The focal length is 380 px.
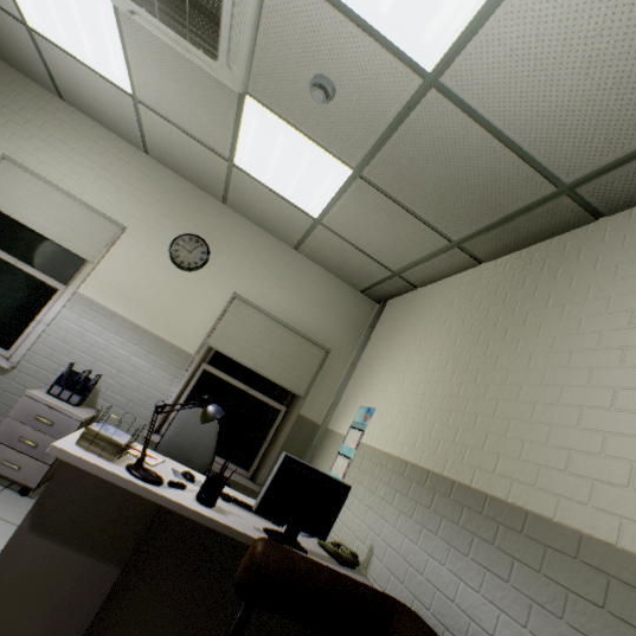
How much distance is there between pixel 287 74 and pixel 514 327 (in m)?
2.16

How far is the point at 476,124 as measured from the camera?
2.02 meters

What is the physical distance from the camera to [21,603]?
1.79 m

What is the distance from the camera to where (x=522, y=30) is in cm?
152

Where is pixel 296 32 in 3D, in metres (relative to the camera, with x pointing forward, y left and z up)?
(2.05, 0.12, 1.60)

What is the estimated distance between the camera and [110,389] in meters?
3.97

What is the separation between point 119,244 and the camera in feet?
13.6

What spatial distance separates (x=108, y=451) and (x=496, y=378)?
7.16ft

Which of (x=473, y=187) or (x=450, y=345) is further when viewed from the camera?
(x=450, y=345)

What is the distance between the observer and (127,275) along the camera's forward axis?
4.15m

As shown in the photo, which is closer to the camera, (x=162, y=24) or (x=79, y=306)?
(x=162, y=24)

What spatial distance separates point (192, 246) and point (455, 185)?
300cm

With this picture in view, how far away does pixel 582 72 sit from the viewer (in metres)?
1.56

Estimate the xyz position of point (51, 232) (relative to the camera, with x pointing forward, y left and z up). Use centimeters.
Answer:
(393, 272, 88)

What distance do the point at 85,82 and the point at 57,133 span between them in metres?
0.84

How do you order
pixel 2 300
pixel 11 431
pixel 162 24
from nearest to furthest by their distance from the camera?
pixel 162 24
pixel 11 431
pixel 2 300

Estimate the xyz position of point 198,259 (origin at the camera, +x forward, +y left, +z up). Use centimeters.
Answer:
(434, 136, 67)

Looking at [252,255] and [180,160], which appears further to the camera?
[252,255]

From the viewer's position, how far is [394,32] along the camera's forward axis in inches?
70.4

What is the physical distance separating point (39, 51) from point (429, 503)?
16.5ft

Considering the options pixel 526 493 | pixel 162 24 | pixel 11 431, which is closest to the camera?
pixel 526 493

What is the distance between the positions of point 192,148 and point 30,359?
8.50 ft

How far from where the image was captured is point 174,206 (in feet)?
14.4
